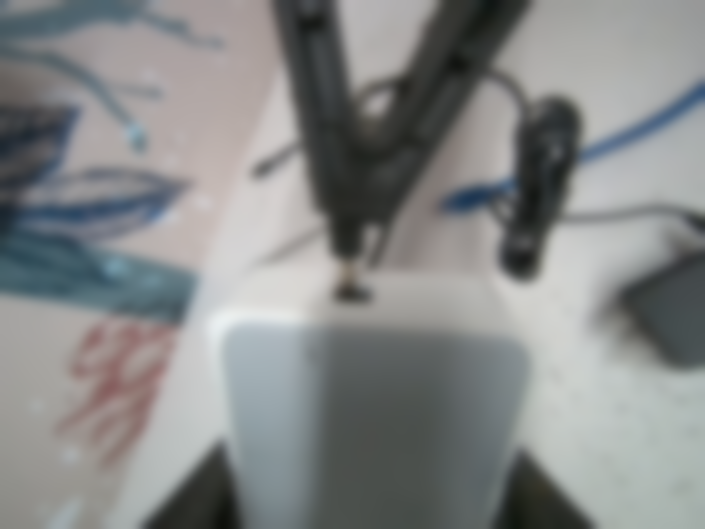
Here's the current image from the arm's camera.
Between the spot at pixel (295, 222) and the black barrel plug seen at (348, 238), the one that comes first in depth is the black barrel plug seen at (348, 238).
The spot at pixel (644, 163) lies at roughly 155 millimetres from the camera.
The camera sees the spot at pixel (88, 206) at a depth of 438 millimetres.
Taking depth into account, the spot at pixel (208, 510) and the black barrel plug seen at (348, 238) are 65 millimetres apart.
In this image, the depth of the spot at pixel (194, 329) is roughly 454 millimetres.
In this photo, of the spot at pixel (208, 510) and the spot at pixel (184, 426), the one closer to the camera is the spot at pixel (208, 510).
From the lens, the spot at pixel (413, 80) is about 51 millimetres away.
